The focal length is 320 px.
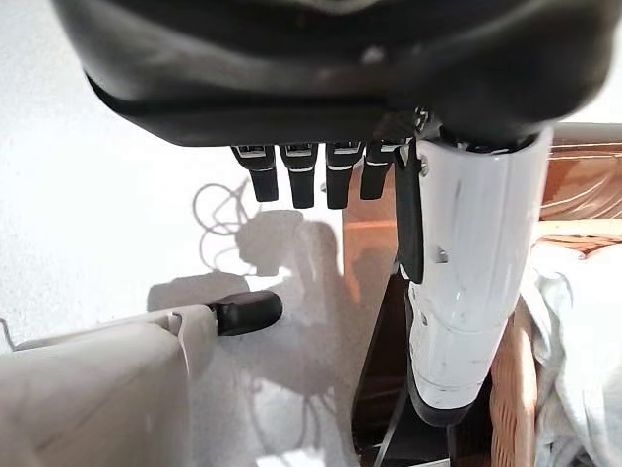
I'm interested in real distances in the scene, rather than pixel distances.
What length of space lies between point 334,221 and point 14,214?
0.51 metres

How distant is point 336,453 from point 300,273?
0.29 metres

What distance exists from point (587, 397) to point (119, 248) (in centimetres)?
56.5

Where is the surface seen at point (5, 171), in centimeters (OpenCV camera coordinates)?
(-47.9, -9.7, 49.9)

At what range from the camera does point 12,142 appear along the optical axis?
505 mm

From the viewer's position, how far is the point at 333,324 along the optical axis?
21.31 inches

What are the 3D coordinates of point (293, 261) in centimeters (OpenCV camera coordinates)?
(-3.1, 4.9, 54.8)

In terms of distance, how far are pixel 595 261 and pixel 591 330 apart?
0.159ft

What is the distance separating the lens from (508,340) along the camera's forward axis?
20.4 cm

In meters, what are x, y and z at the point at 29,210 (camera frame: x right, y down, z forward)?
(-0.437, -0.036, 0.494)

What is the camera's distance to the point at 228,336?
0.51 m

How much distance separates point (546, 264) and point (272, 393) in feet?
1.48

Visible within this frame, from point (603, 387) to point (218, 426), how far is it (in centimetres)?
48.8

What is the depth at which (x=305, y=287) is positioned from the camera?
54.4cm

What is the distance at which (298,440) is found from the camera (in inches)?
19.76

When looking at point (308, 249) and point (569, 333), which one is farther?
point (308, 249)

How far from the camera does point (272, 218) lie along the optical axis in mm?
554

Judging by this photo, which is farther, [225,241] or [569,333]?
[225,241]

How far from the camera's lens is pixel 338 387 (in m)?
0.52

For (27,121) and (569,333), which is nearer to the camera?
(569,333)

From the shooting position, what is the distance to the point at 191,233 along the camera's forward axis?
52.4 cm
